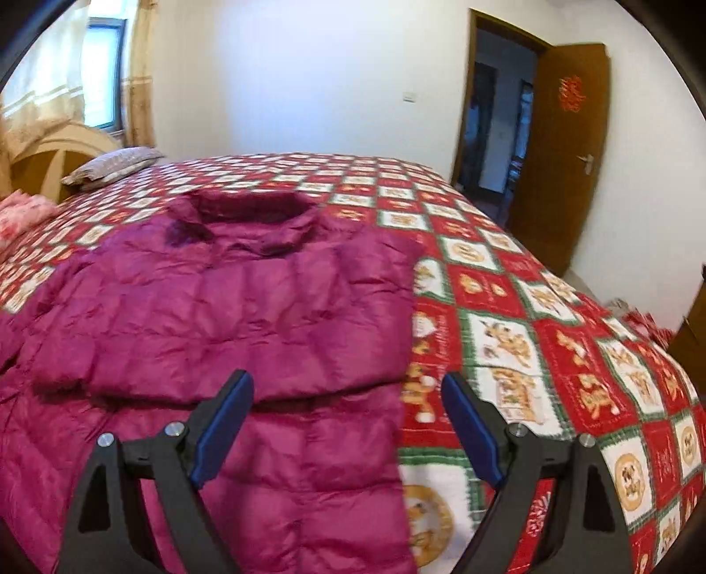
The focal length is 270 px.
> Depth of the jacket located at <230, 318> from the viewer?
Roughly 0.201 meters
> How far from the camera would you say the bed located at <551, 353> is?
Roughly 0.209 meters
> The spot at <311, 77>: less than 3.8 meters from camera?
Yes
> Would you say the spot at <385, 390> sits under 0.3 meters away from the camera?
Yes
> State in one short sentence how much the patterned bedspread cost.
The photo doesn't show what the bedspread cost, so I can't tell.
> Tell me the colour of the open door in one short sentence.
The open door is brown.
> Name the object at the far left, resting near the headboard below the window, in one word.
Pillow
